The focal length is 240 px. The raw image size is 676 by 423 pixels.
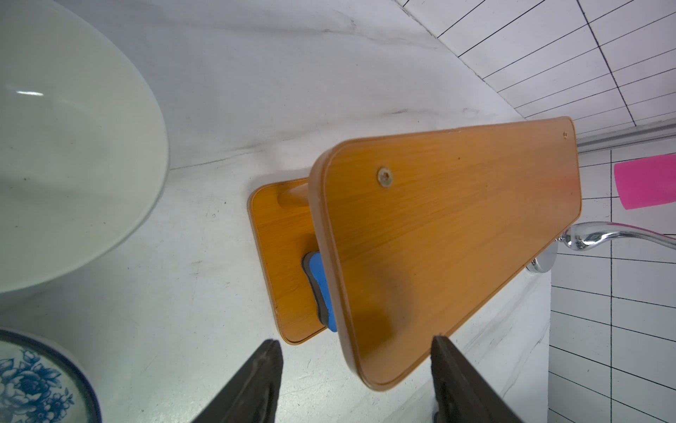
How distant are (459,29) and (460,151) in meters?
0.342

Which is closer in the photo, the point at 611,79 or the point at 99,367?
the point at 99,367

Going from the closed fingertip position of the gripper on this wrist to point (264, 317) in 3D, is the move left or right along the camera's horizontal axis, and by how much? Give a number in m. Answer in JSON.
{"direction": "left", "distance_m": 0.074}

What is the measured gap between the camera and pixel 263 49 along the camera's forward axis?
0.213 m

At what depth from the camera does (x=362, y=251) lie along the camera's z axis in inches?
3.57

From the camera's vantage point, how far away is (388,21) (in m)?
0.302

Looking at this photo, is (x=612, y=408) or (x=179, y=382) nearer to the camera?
(x=179, y=382)

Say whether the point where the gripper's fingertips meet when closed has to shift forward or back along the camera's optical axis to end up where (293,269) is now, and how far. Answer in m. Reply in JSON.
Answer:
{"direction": "forward", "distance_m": 0.119}

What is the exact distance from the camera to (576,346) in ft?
1.854

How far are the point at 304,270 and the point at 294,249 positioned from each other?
2.1 cm

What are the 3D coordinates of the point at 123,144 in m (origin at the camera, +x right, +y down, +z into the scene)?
(-0.136, -0.038, 0.142)

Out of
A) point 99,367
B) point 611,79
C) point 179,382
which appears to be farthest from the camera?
point 611,79

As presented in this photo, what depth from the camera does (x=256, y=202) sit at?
0.199 metres

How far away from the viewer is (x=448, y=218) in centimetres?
12.1

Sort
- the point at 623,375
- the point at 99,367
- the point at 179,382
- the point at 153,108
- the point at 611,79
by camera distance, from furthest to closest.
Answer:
1. the point at 623,375
2. the point at 611,79
3. the point at 179,382
4. the point at 99,367
5. the point at 153,108

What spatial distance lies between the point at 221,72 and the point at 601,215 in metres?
0.811

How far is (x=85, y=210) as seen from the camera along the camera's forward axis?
0.141 meters

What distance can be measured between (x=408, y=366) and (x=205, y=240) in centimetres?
16.5

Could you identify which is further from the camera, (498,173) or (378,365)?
(498,173)

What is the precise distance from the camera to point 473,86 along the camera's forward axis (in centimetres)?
40.5

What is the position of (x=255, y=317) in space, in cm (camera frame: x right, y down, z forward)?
(-8.0, 8.4, 20.2)

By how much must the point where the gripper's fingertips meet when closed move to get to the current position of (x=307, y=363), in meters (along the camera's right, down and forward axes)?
(-0.040, 0.085, 0.131)

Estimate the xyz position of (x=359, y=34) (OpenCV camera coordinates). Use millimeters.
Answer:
(11, -194, 275)

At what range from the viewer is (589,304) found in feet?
1.833

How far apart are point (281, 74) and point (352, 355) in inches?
8.89

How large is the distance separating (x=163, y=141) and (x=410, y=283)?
13.9 centimetres

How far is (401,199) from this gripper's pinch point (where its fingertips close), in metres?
0.061
